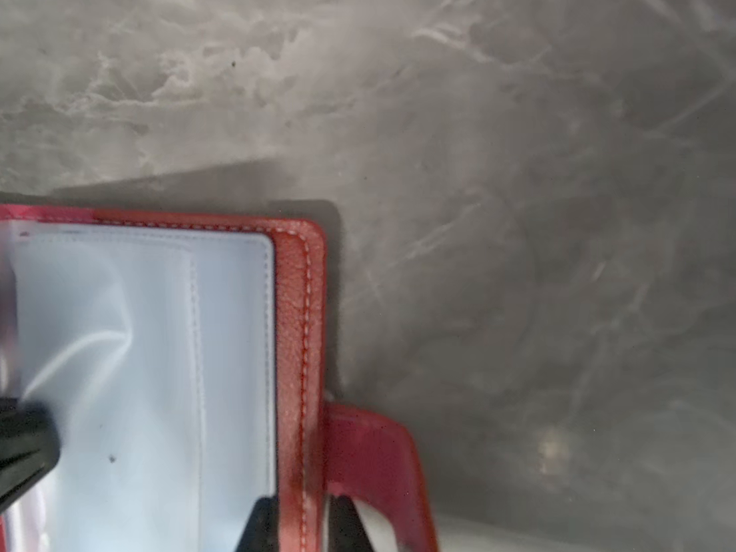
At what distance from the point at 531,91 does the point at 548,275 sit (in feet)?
0.111

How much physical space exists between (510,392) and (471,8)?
2.88 inches

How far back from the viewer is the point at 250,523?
8.1cm

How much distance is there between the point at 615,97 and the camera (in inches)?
3.56

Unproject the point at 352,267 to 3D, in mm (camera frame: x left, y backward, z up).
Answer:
(4, -100, 2)

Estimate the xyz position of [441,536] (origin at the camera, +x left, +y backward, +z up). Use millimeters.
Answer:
(-16, -111, -57)

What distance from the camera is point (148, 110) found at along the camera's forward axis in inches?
3.82

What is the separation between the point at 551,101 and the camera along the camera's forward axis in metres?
0.091

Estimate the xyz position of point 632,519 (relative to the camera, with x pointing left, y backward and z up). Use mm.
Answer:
(-54, -106, -48)

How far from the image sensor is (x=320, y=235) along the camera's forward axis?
0.099 metres

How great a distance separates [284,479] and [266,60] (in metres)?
0.090

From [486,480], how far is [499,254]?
0.157ft

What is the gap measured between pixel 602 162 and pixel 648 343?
3.5 cm

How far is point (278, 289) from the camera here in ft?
0.327

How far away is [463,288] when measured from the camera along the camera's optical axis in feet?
0.326

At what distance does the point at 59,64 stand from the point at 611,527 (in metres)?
0.159

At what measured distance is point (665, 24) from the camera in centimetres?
8.8

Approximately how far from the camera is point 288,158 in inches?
3.81
